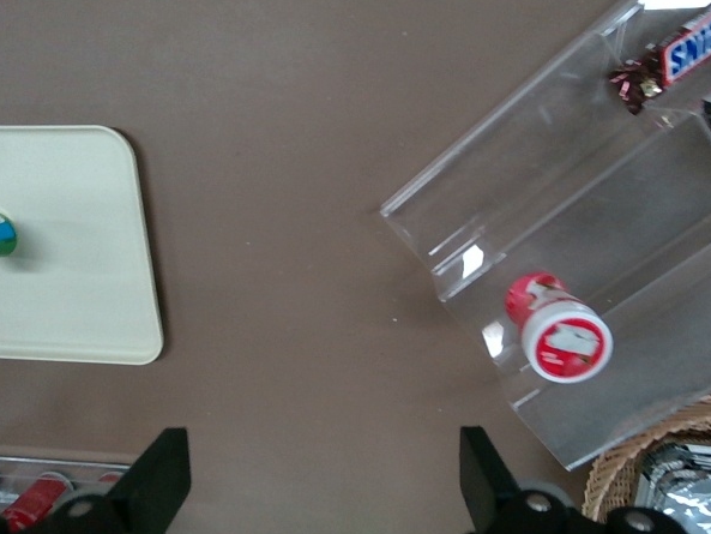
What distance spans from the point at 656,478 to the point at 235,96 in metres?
0.542

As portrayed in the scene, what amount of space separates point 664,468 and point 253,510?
0.479 meters

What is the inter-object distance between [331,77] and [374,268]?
18.9cm

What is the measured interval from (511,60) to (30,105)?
466 millimetres

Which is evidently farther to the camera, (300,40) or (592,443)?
(300,40)

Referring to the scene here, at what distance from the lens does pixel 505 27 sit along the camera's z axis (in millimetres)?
398

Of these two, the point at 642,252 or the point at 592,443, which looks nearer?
the point at 592,443

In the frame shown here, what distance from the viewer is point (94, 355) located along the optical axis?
0.546 metres

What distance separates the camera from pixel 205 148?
0.457m

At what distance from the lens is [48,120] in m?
0.463

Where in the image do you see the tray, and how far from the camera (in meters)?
(74,309), 0.529 meters

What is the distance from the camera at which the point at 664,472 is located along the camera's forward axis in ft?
1.418

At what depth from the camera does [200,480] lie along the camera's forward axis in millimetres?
595

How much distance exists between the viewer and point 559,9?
390mm

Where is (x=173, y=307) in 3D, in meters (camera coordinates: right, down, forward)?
(-0.205, 0.046, 0.518)

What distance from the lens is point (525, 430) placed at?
1.722ft

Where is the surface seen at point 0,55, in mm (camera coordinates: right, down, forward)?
(-345, -205, 447)

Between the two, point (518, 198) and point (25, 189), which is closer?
point (518, 198)
